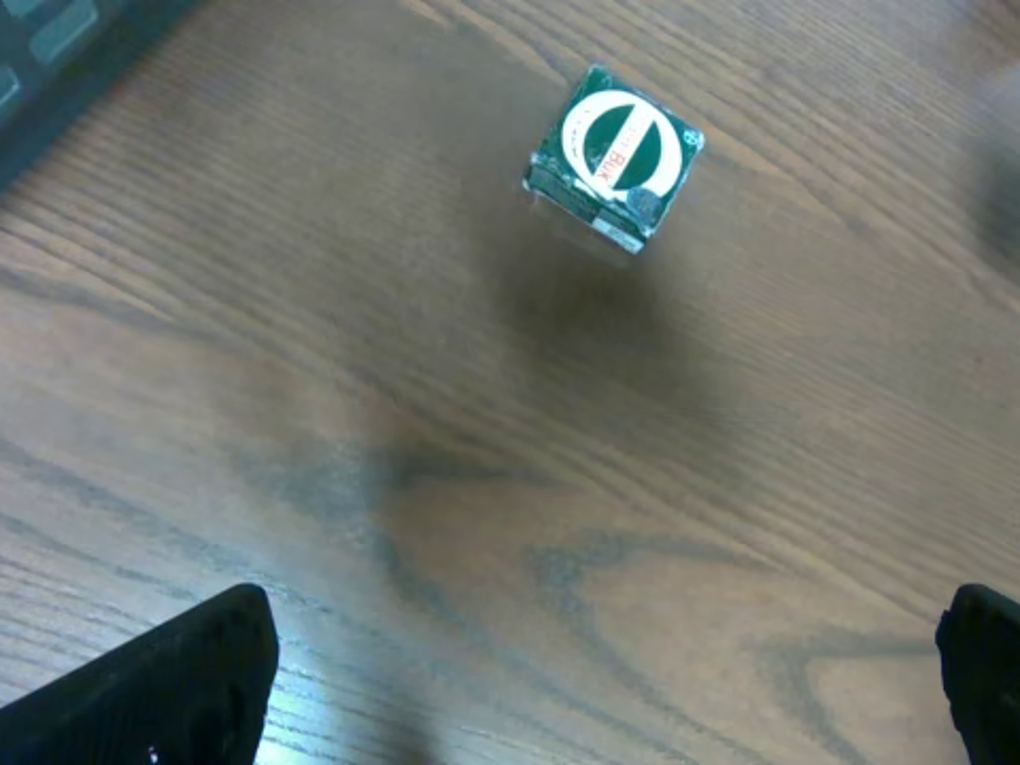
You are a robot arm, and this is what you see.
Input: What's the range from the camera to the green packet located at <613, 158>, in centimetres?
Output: Depth: 30.5 centimetres.
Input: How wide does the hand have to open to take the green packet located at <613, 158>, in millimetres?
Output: I'd put it at 61 millimetres.
